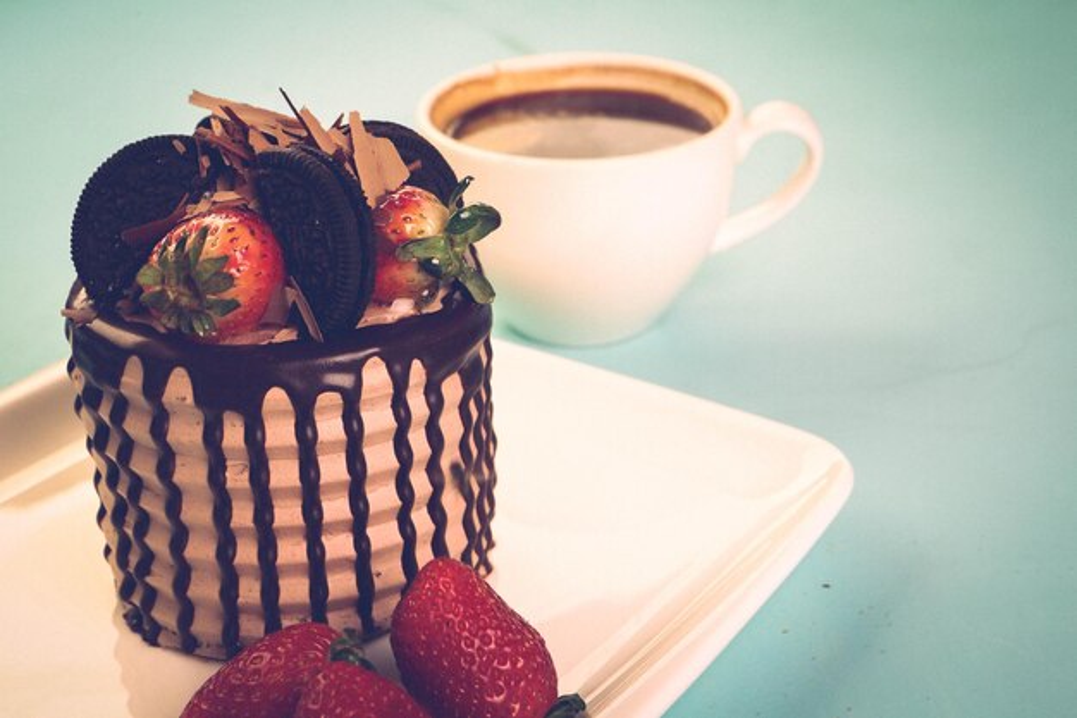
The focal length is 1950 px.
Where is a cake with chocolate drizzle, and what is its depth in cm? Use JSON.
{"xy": [281, 372], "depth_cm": 45.4}
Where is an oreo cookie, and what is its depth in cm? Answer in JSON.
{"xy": [319, 231], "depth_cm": 44.9}
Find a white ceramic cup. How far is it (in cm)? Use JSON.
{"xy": [618, 202], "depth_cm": 61.5}
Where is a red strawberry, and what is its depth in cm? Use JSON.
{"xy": [214, 274], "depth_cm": 43.8}
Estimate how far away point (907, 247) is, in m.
0.783
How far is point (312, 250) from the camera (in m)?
0.452
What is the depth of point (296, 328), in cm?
46.2
